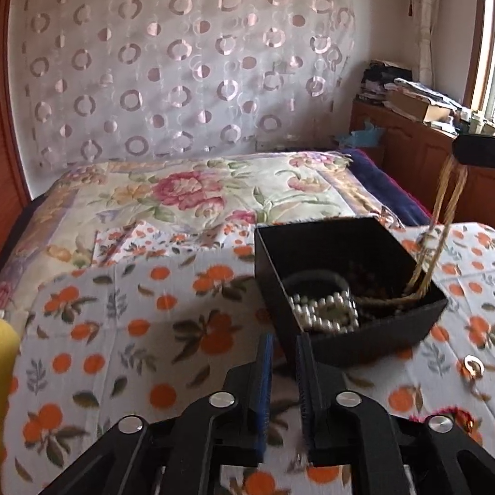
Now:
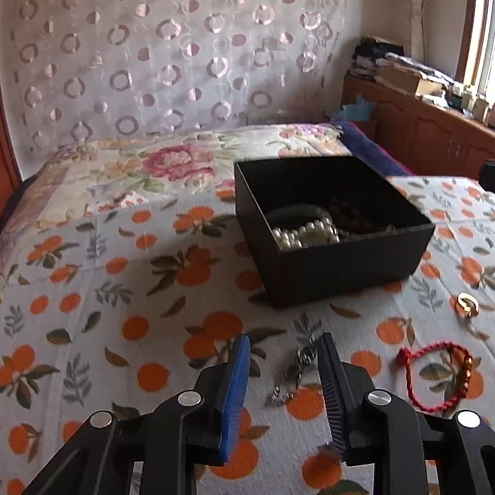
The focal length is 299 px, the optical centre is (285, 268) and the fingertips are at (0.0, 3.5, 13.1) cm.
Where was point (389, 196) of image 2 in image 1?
[405, 263]
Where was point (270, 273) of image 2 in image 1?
[290, 343]
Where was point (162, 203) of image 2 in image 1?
[180, 259]
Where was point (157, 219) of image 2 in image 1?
[176, 277]
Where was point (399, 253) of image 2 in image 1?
[412, 326]
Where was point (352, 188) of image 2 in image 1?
[368, 252]
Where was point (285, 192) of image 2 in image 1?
[304, 256]
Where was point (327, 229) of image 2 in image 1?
[346, 304]
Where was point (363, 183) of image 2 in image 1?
[380, 247]
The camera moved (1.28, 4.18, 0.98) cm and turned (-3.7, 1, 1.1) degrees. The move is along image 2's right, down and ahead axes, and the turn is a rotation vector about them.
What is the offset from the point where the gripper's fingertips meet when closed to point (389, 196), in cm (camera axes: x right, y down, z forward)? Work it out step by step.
In image 1: (405, 263)
Lens distortion: too large to triangulate
Estimated depth: about 24.7 cm
Right of the camera: about 9.3 cm
Down from the camera: about -6.4 cm
From the fingertips = (right, down, depth) - fingertips = (9.3, -6.4, 24.7) - (0.0, 3.5, 13.1) = (9.3, -9.9, 11.6) cm
Between the fingers? no
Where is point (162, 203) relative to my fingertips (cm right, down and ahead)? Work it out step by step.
In image 1: (180, 259)
Lens distortion: too large to triangulate
Estimated depth: about 29.5 cm
Right of the camera: about -13.1 cm
Down from the camera: about -7.0 cm
From the fingertips = (right, down, depth) - fingertips = (-13.1, -7.0, 29.5) - (0.0, 3.5, 13.1) = (-13.1, -10.5, 16.4) cm
Between the fingers? no
